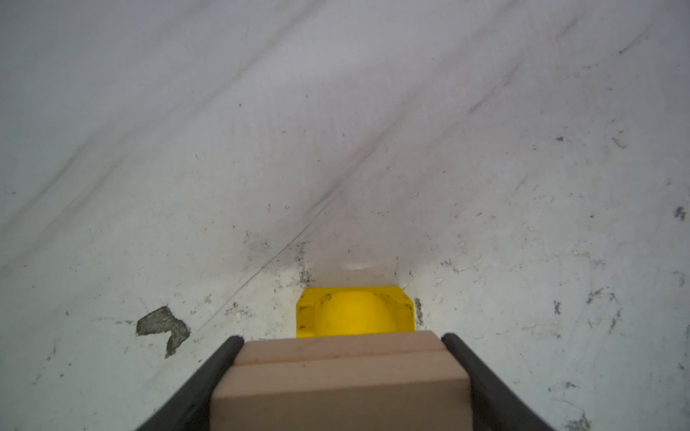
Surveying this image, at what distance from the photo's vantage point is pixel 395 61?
155 mm

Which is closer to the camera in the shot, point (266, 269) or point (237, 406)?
point (237, 406)

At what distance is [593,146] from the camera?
15.2 centimetres

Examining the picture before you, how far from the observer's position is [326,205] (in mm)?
150

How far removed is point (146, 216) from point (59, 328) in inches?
3.17

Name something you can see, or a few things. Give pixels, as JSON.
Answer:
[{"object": "tan block", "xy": [340, 381]}, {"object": "yellow arch block", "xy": [354, 311]}]

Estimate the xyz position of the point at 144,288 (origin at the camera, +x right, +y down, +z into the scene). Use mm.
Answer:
(-119, 46, 147)

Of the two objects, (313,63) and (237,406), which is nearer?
(237,406)

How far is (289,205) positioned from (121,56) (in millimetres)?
141

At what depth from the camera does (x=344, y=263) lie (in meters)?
0.148

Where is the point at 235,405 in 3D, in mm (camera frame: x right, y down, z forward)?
(-26, 45, 60)

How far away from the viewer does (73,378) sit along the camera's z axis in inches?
5.69

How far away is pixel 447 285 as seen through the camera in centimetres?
14.7

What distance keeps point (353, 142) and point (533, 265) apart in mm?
131

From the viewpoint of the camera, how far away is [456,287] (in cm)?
14.7

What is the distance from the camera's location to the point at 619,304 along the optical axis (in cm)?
14.7

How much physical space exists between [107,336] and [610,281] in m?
0.306

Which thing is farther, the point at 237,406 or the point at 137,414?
the point at 137,414
